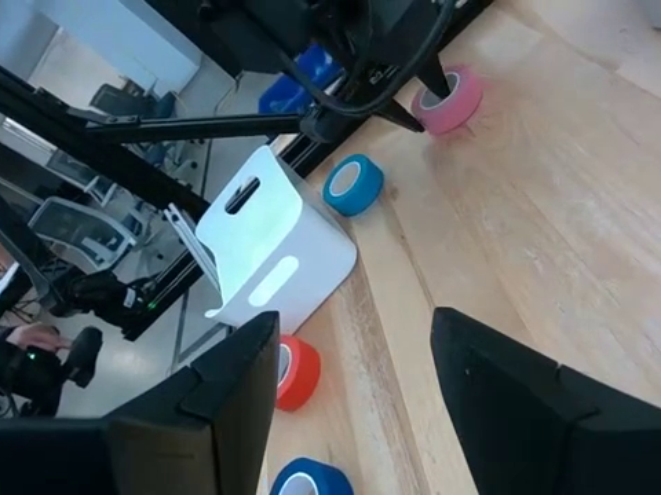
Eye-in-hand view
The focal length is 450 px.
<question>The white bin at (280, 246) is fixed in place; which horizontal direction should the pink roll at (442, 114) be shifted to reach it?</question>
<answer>Left.</answer>
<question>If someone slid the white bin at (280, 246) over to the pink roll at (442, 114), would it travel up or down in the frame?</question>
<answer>Up.</answer>
